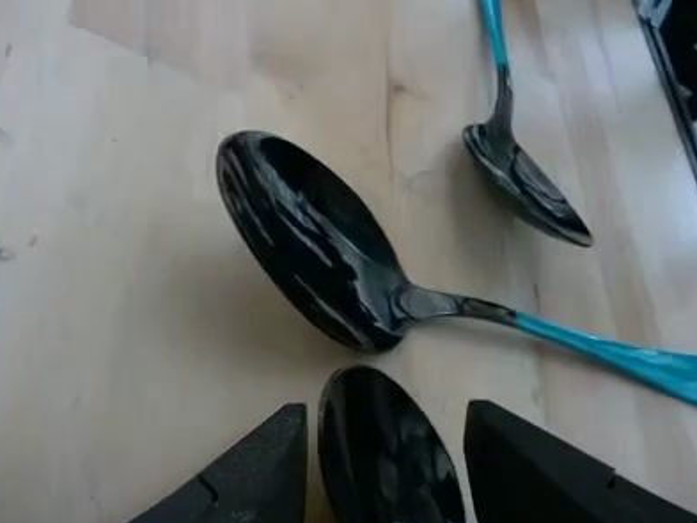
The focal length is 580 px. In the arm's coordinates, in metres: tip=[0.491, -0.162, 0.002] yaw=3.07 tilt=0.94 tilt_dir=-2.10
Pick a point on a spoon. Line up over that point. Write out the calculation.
Spoon: at (389, 483)
Going straight down, the gripper lands at: (385, 427)
Error right in the image: about 0.001 m
Error up in the image: about -0.010 m
Image right, in the arm's axes = (cos(yaw), sin(yaw)) = (cos(3.07), sin(3.07)) = (-0.997, 0.072)
Image up, in the arm's axes = (-sin(yaw), cos(yaw)) = (-0.072, -0.997)
Move = error right * image right + error up * image up = 0.001 * (-0.997, 0.072) + (-0.010) * (-0.072, -0.997) = (0.000, 0.010) m
Target = tip + move = (0.491, -0.162) + (0.000, 0.010) = (0.491, -0.152) m
Distance to move = sqrt(0.000^2 + 0.010^2) = 0.010 m
Lined up before the move (within 0.02 m)? 0.010 < 0.02, so yes
